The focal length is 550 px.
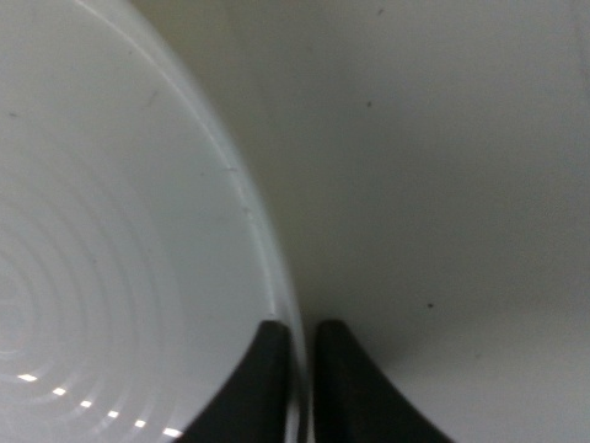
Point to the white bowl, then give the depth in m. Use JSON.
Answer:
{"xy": [36, 222], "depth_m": 0.129}

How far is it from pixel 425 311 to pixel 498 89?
0.04 m

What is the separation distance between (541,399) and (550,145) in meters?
0.05

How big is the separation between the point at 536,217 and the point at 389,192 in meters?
0.03

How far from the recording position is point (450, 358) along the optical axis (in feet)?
0.38

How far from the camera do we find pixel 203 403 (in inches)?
5.14

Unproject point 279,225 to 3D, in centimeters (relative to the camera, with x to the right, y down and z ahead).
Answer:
(-0.3, 0.1, 11.8)

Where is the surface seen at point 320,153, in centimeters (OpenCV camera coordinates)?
(0.5, -1.4, 11.1)

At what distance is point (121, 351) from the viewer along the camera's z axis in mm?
133

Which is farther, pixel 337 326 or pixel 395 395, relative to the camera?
pixel 337 326

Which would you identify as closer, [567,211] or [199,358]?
[567,211]

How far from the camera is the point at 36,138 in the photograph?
0.12 metres

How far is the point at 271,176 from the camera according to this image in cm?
11.6

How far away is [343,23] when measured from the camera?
0.10m

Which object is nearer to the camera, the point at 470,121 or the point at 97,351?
the point at 470,121

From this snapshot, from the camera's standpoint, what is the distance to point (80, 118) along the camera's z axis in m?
0.12

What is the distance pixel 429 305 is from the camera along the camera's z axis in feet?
0.37

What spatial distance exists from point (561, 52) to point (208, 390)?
9.9cm
